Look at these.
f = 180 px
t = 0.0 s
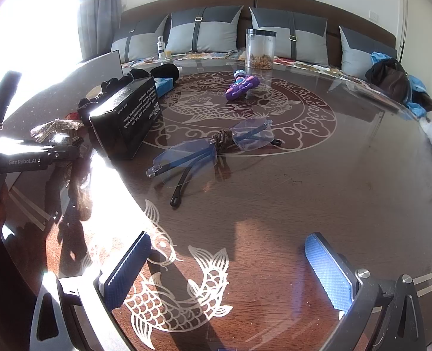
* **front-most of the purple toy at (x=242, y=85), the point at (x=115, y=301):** the point at (x=115, y=301)
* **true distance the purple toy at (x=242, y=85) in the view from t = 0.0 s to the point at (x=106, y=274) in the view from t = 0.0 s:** 27.2 cm
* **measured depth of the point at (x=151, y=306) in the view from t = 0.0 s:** 8.4 cm
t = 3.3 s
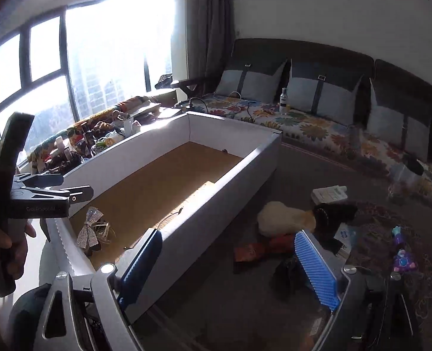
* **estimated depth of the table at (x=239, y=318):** 18.6 cm
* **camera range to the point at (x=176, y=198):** 38.0 cm
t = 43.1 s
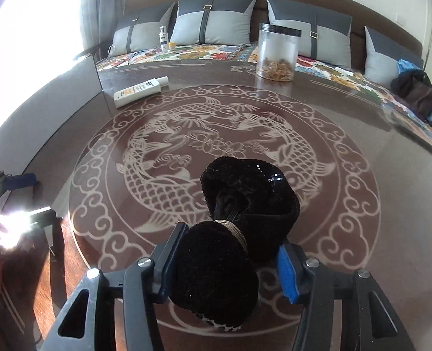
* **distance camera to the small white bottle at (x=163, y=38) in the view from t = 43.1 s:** 82.5 cm
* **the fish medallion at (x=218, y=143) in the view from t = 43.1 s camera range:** 19.1 cm
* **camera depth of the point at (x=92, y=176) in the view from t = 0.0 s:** 16.3 cm
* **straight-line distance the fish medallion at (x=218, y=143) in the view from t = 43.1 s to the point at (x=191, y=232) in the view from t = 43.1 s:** 11.8 cm
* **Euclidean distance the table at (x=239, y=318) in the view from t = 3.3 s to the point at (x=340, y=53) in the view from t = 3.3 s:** 161.8 cm
